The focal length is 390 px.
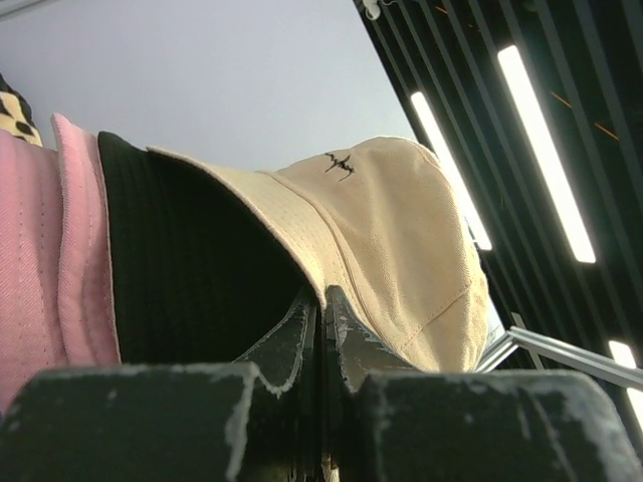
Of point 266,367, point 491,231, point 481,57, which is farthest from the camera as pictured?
point 491,231

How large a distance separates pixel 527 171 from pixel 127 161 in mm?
2398

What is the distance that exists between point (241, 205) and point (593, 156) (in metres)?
2.101

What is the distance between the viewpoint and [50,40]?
60.6 cm

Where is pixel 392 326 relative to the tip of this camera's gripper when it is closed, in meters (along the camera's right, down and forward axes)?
(0.029, 0.017, 0.016)

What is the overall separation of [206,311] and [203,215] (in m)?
0.035

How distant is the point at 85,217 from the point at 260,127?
2.119 feet

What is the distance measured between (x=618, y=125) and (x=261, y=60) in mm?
1622

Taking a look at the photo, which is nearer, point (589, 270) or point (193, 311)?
point (193, 311)

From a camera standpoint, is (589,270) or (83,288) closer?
(83,288)

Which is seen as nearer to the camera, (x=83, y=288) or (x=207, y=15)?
(x=83, y=288)

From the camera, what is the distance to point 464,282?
0.594 feet

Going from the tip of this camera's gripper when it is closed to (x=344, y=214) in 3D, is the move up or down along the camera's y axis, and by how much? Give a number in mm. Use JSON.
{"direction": "up", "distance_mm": 31}

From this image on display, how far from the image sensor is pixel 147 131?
66.8 centimetres

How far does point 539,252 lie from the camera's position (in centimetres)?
250.5

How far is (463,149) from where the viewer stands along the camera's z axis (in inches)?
98.21

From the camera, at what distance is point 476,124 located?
225.7 cm

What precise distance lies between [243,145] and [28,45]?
1.157 feet

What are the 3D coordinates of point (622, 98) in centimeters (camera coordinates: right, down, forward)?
(119.7, -57.5, 157.6)

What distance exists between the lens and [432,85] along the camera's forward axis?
2436mm

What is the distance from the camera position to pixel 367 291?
16.3 cm

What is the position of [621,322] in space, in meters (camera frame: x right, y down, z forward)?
(1.676, 0.472, 2.212)

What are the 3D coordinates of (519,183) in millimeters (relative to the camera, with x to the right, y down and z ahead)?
(1119, -333, 2271)

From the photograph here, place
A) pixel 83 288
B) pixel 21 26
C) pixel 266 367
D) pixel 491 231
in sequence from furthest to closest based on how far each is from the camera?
pixel 491 231, pixel 21 26, pixel 83 288, pixel 266 367

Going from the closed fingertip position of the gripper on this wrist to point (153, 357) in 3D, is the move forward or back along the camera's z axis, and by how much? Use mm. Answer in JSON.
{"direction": "back", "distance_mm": 28}

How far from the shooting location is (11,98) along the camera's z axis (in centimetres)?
52.9

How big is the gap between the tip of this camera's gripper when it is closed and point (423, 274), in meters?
0.057
